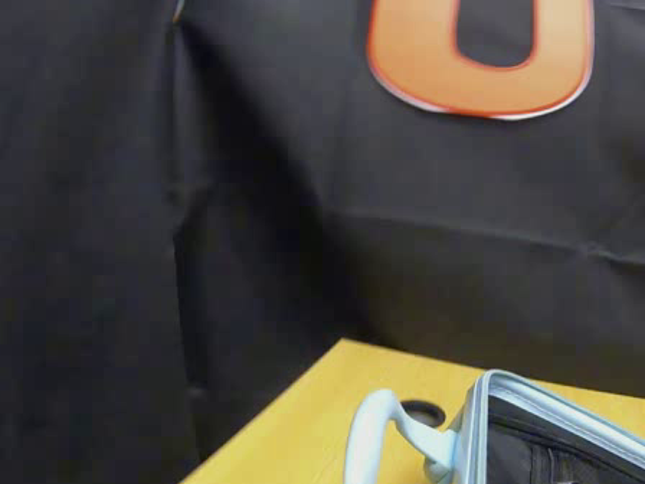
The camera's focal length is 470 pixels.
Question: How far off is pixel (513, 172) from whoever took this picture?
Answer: Approximately 46.7 cm.

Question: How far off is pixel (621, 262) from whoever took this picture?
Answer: Approximately 43.3 cm.

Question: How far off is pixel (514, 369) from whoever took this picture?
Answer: Approximately 49.8 cm.

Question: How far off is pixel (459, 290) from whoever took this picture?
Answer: Approximately 50.7 cm.

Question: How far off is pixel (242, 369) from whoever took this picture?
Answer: Approximately 59.8 cm.

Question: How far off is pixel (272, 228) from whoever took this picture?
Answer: Approximately 57.5 cm.

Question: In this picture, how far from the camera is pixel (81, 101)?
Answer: Approximately 46.5 cm.

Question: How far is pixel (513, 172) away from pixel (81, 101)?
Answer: Approximately 49.4 cm.

